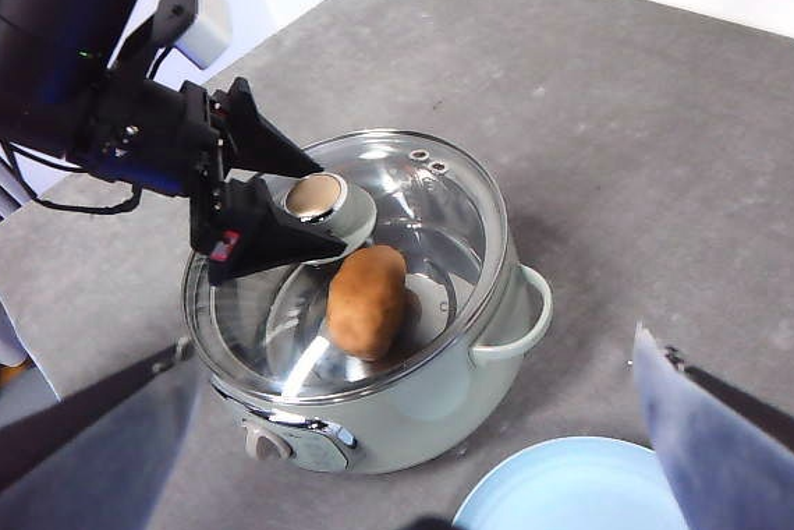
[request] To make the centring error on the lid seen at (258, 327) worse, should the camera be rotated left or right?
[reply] right
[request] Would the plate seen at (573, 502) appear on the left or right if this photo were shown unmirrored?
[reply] right
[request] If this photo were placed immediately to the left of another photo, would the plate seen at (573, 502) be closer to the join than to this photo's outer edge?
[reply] yes
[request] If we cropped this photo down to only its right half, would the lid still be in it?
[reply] no
